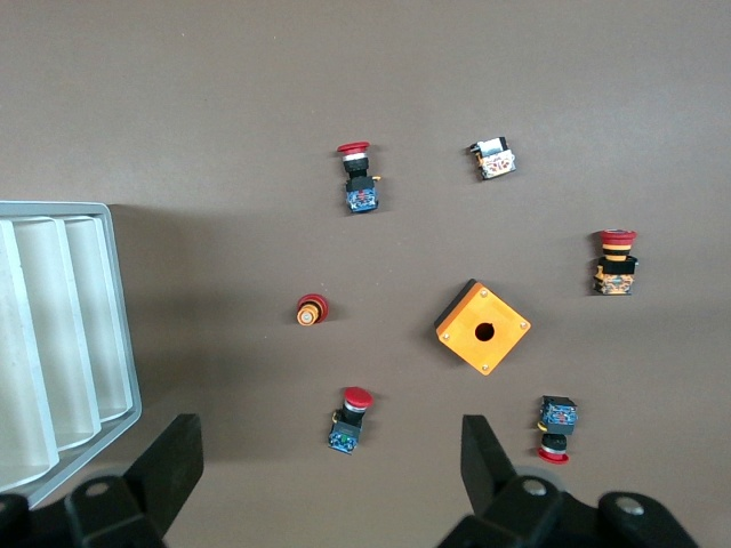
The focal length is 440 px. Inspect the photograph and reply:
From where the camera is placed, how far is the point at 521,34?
1.631 feet

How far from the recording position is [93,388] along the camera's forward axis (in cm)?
49.6

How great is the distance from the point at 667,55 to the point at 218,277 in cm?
58.6

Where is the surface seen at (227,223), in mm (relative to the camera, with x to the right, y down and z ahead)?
(-174, -69, 545)

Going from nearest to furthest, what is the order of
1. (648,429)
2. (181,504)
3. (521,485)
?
(521,485) < (181,504) < (648,429)

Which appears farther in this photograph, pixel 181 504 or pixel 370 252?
pixel 370 252

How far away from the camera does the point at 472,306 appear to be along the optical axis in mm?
487

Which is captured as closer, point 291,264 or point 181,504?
point 181,504

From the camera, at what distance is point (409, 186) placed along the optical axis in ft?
1.74

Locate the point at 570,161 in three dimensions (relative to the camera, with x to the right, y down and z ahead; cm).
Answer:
(23.7, -13.8, 51.7)

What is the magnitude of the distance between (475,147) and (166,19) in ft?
1.27

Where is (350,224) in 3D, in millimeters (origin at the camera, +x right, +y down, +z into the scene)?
(-23, -66, 539)

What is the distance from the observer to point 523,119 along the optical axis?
1.679 ft

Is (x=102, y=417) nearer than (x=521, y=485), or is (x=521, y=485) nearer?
(x=521, y=485)

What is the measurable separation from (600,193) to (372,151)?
27.4cm

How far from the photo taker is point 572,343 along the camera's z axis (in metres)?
0.55

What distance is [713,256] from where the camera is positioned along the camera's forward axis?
52.8 centimetres

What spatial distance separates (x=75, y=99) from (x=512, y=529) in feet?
2.10

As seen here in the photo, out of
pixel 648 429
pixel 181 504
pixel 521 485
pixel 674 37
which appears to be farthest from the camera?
pixel 648 429

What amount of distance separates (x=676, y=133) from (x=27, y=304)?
27.84 inches

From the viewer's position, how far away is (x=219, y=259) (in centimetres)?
55.3

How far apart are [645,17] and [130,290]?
690mm

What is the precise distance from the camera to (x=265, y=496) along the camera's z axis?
1.985 ft
